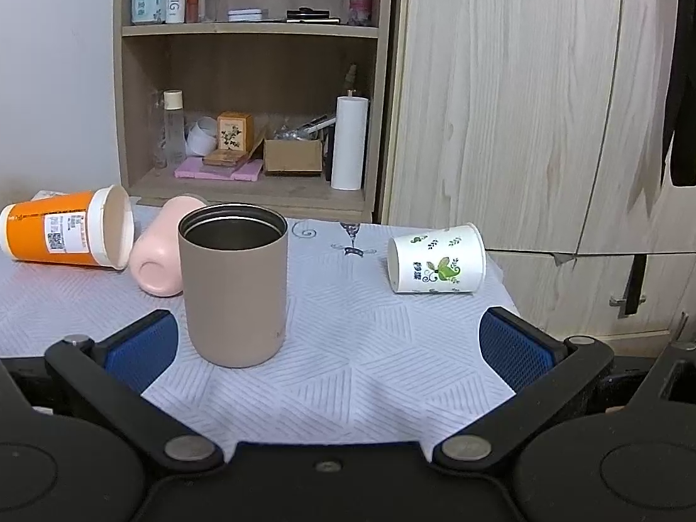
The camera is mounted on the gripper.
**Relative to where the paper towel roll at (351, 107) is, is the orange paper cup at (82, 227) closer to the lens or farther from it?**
closer

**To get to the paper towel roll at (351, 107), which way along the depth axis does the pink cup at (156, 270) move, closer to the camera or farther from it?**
farther

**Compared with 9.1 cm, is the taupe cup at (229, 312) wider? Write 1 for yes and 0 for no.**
0

